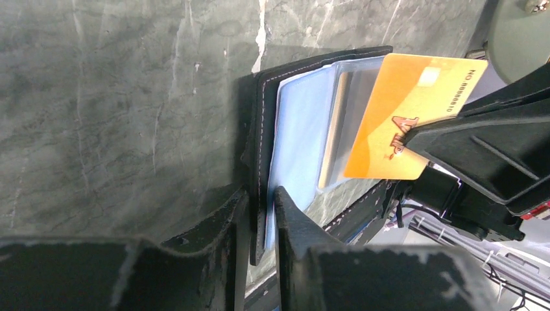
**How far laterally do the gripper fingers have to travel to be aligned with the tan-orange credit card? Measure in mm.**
84 millimeters to the right, roughly.

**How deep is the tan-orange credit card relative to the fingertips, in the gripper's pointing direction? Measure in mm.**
41 millimeters.

